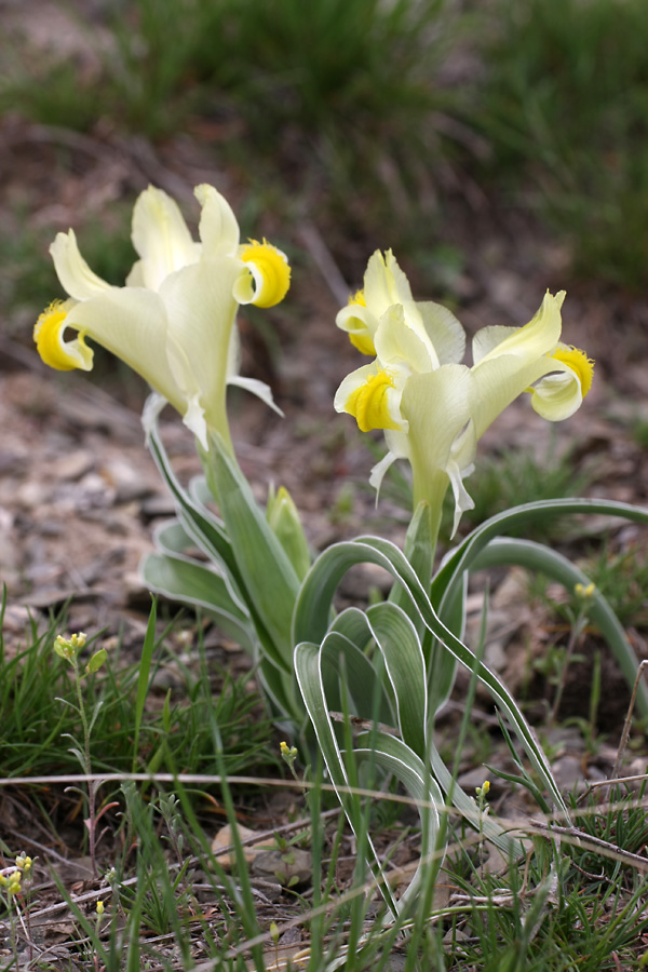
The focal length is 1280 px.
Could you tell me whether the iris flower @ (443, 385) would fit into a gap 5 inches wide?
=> Yes
